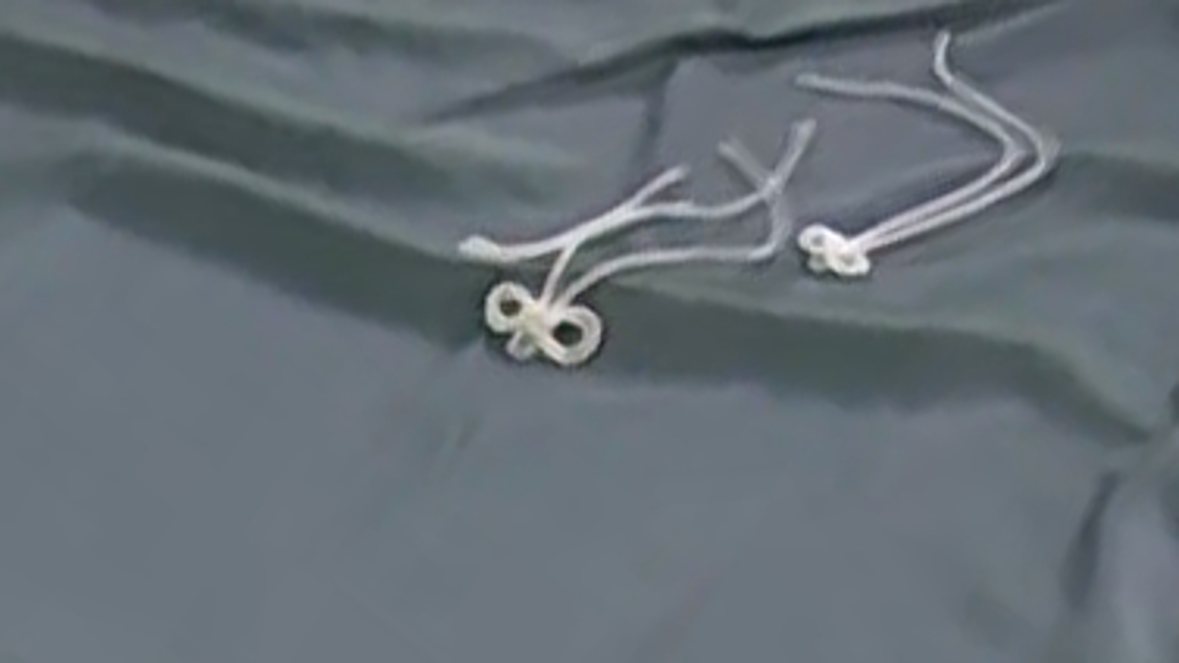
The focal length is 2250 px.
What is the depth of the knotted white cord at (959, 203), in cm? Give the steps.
Edge pixels: (804, 264), (1046, 135)
True span ~ 9.2 cm
Span in the image = sqrt((1046 - 804)**2 + (264 - 135)**2) = 274 px
Depth = focal length * true span / span in the image = 2250 * 9.2 / 274 = 75.5 cm
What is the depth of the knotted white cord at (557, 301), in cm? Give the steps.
Edge pixels: (458, 252), (815, 120)
True span ~ 11.9 cm
Span in the image = sqrt((815 - 458)**2 + (252 - 120)**2) = 381 px
Depth = focal length * true span / span in the image = 2250 * 11.9 / 381 = 70.3 cm
